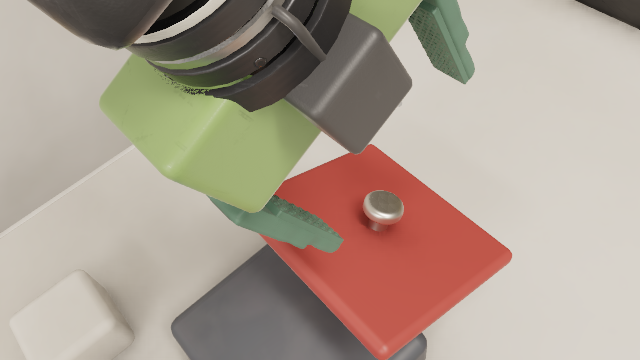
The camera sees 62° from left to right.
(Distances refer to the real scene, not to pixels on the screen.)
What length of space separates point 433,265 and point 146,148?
0.802 ft

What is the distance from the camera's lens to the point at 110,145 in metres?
1.100

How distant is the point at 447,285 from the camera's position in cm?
34.5

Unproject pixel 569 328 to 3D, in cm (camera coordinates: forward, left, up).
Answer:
(41.1, -19.3, -11.5)

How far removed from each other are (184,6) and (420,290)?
0.259 m

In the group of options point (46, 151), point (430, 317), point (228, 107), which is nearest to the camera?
point (228, 107)

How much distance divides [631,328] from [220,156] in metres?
0.381

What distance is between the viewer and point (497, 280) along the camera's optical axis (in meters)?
0.441

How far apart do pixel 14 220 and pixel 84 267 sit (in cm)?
67.1

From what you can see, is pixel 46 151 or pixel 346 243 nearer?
pixel 346 243

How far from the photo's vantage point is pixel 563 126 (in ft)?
1.708

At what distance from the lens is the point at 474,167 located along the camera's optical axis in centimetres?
50.7

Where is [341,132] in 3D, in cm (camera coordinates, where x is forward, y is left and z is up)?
(16.2, -0.7, 1.4)

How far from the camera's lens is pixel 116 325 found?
424mm

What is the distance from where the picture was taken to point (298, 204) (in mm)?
379

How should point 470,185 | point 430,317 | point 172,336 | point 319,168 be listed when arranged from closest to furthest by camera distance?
point 430,317 < point 319,168 < point 172,336 < point 470,185

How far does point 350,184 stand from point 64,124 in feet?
2.584

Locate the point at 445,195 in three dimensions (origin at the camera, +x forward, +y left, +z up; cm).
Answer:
(49.4, -11.6, -1.4)

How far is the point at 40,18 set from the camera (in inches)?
33.86

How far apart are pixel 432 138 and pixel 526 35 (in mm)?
182

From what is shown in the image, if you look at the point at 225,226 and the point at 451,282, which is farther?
the point at 225,226

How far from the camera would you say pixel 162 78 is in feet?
0.536

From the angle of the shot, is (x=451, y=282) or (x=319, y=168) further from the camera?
(x=319, y=168)
